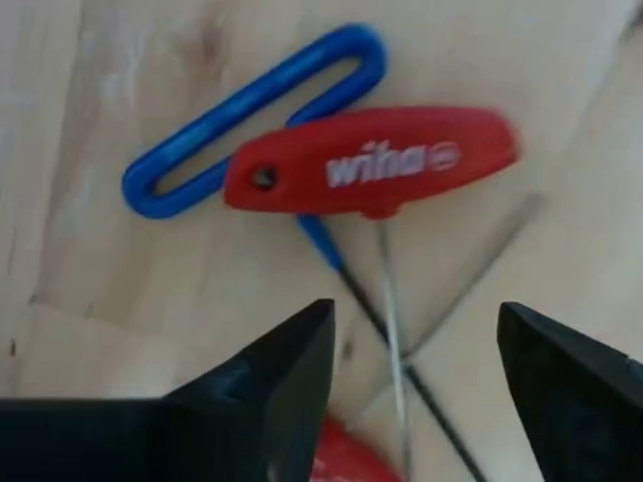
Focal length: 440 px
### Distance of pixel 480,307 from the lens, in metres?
0.135 m.

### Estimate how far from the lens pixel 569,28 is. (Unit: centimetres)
11.0 cm.

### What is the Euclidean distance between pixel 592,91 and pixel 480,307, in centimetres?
7.1 cm.

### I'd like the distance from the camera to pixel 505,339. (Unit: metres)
0.093 m.

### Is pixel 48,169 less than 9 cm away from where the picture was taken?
No.

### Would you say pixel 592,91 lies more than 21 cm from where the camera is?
No.

